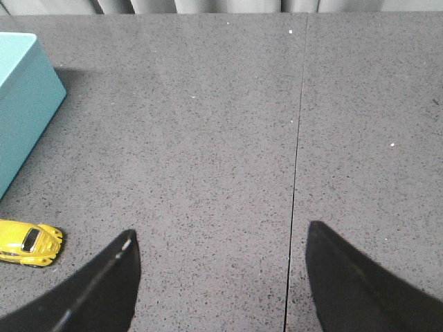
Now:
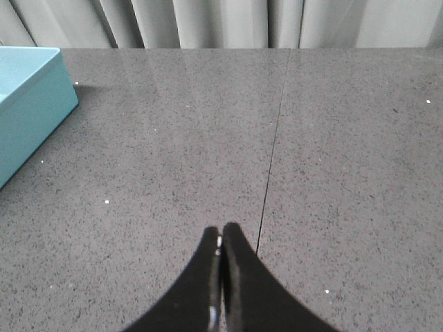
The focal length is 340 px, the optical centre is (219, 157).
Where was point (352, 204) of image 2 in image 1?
[390, 230]
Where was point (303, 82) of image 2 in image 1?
[326, 62]
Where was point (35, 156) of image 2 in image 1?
[26, 167]
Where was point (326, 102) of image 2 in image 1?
[354, 90]
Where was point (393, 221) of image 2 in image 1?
[437, 252]
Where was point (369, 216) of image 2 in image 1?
[410, 246]
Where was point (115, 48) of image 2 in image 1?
[101, 13]
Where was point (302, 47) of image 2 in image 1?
[321, 11]
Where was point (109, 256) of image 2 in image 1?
hidden
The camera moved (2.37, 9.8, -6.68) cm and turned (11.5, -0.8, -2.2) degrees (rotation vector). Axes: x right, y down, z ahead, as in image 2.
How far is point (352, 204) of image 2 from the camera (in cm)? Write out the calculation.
In image 1: (390, 230)
Lens distortion: small
Corrected for the turn = (390, 230) rotated by (-11.5, 0.8, 2.2) degrees = (404, 314)
Shift in y = 314 − 204 = 110 px
Pixels from centre = 314 − 157 = 157 px
Depth = (focal length × move down − pixels from centre × move ahead) / shift = (340 × 9.8 − 157 × (-6.68)) / 110 = (3332 − (-1048.76)) / 110 = 4380.76 / 110 = 39.8 cm
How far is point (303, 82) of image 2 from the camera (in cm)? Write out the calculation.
In image 1: (326, 62)
Lens distortion: small
Corrected for the turn = (326, 62) rotated by (-11.5, 0.8, 2.2) degrees = (330, 136)
Shift in y = 136 − 82 = 54 px
Pixels from centre = 136 − 157 = -21 px
Depth = (focal length × move down − pixels from centre × move ahead) / shift = (340 × 9.8 − (-21) × (-6.68)) / 54 = (3332 − 140.28) / 54 = 3191.72 / 54 = 59.1 cm
